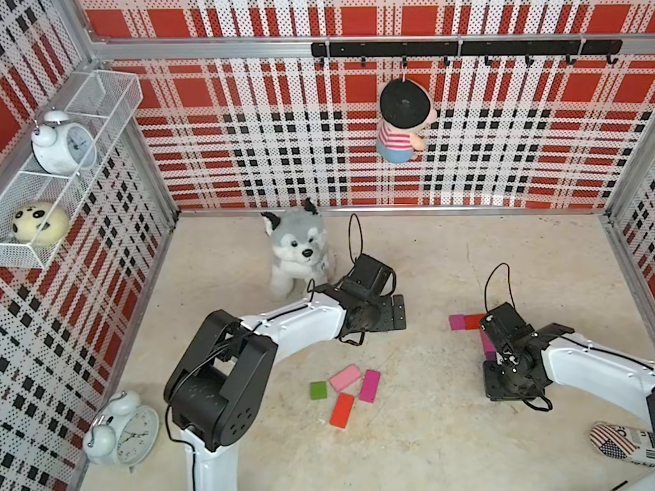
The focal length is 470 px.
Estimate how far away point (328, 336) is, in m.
0.68
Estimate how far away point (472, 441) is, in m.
0.86
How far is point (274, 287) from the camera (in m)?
1.06
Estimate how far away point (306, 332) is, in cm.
62.1
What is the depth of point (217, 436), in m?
0.50
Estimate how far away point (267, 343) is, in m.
0.54
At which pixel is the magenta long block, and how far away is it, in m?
(370, 384), 0.934 m
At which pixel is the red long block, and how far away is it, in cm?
(344, 404), 90.1 cm
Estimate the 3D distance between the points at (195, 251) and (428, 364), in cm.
63.5
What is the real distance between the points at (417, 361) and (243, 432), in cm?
49.0
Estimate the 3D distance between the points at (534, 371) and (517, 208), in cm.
69.7
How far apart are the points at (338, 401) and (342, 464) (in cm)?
11.3
